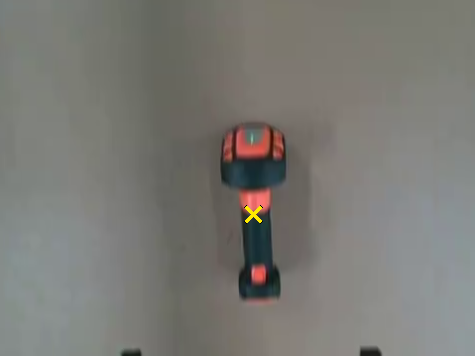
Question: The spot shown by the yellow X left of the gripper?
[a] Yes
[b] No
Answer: a

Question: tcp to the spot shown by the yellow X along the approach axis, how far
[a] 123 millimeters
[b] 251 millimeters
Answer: b

